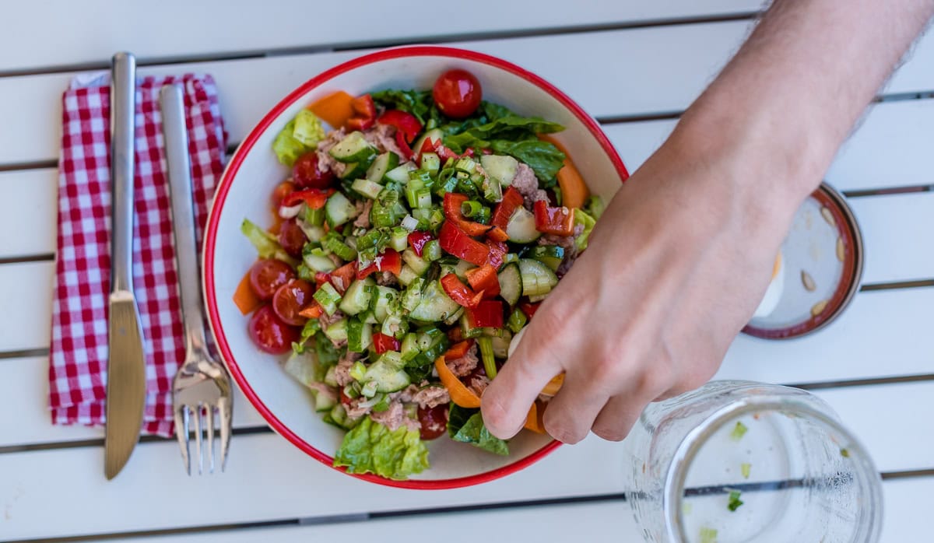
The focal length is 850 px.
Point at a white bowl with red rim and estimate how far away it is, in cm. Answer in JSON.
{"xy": [255, 206], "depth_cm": 44.6}
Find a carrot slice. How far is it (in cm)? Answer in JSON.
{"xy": [569, 178], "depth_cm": 44.0}
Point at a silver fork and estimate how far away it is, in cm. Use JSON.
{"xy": [198, 365], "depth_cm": 45.1}
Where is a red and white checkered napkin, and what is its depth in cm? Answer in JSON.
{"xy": [146, 248], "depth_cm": 46.1}
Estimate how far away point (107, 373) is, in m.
0.46
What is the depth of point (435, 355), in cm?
41.7
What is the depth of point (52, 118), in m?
0.48
